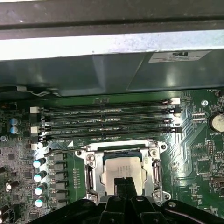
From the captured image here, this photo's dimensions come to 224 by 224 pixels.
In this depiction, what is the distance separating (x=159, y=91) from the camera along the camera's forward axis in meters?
0.209

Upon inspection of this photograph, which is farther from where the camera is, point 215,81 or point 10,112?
point 10,112

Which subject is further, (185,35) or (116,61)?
(116,61)

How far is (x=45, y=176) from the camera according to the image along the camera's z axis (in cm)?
20.2

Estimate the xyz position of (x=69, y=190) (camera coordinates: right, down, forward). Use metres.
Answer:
(-0.047, 0.086, 0.203)

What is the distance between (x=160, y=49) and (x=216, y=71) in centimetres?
10.5

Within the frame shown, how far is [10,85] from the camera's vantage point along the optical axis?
15.5 cm

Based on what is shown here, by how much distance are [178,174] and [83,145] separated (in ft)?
0.369

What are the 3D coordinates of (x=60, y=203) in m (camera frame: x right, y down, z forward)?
(-0.055, 0.099, 0.197)

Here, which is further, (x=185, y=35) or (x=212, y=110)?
(x=212, y=110)

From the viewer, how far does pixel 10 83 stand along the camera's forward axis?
0.149 meters

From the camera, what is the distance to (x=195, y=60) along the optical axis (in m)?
0.110

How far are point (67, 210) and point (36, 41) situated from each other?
86 millimetres

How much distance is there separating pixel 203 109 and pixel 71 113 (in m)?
0.151

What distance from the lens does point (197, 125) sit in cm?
21.0

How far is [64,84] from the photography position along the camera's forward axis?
0.167 meters

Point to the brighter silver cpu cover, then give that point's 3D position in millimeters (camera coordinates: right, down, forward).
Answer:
(155,171), at (48, 64, 200)

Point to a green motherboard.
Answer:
(198, 158)

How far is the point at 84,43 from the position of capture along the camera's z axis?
6.0 cm
